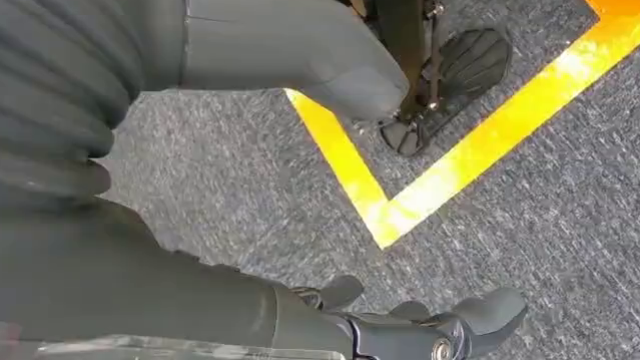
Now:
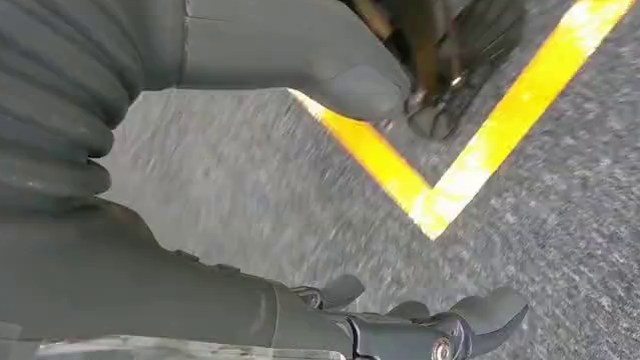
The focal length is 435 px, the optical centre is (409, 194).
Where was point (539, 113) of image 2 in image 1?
[504, 152]
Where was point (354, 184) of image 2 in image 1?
[315, 178]
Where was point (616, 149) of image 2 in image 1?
[567, 201]
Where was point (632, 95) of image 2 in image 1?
[590, 157]
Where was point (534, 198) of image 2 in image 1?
[483, 230]
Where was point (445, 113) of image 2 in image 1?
[415, 132]
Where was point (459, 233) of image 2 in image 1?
[407, 247]
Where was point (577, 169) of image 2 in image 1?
[527, 213]
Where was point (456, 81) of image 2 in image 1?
[432, 105]
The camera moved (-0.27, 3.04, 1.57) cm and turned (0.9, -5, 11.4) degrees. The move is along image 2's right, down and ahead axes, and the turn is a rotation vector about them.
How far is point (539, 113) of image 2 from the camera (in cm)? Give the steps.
In image 1: (504, 152)
Lens distortion: small
With the camera's turn undone = (504, 152) rotated by (-0.9, 5, -11.4) degrees = (534, 136)
Shift in y = 136 - 113 = 23 px
Pixels from centre = 136 - 194 = -58 px
Depth = (focal length × move down - pixels from centre × move ahead) / shift = (435 × 3.04 - (-58) × 1.57) / 23 = (1322.4 - (-91.06)) / 23 = 1413.46 / 23 = 61.5 cm
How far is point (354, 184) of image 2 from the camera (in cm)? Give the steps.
In image 1: (315, 178)
Lens distortion: small
With the camera's turn undone = (315, 178) rotated by (-0.9, 5, -11.4) degrees = (353, 200)
Shift in y = 200 - 184 = 16 px
Pixels from centre = 200 - 194 = 6 px
Depth = (focal length × move down - pixels from centre × move ahead) / shift = (435 × 3.04 - 6 × 1.57) / 16 = (1322.4 - 9.42) / 16 = 1312.98 / 16 = 82.1 cm
